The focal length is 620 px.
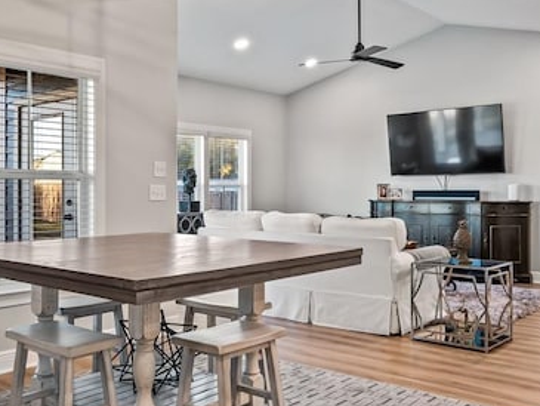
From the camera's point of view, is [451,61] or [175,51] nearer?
[175,51]

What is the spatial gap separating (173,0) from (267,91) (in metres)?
5.15

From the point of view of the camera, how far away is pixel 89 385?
3.11 m

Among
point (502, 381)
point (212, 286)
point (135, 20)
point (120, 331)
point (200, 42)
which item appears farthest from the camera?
point (200, 42)

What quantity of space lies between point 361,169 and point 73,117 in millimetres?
5988

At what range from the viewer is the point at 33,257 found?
2.30 m

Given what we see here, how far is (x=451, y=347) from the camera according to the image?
461 centimetres

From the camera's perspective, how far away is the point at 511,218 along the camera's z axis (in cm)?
779

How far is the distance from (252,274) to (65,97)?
2.66 metres

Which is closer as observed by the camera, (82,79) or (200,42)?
(82,79)

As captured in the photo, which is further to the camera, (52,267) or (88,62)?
(88,62)

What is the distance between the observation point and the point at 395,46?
9081 mm

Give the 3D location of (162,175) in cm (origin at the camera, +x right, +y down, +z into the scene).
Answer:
(-84, -21, 482)

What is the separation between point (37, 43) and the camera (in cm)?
398

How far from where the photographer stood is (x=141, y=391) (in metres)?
2.15

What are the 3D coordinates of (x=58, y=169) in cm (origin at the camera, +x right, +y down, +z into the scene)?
(-144, -23, 419)

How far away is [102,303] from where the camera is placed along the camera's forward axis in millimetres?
3113

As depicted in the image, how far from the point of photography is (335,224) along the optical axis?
5.20m

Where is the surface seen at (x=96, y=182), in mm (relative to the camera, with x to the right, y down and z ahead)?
(-1222, -142, 4359)

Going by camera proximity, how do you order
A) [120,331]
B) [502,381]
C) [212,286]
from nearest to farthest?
[212,286], [120,331], [502,381]

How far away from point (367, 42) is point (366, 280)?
189 inches

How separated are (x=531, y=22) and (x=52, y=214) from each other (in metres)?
5.86

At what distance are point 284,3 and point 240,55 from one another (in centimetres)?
132
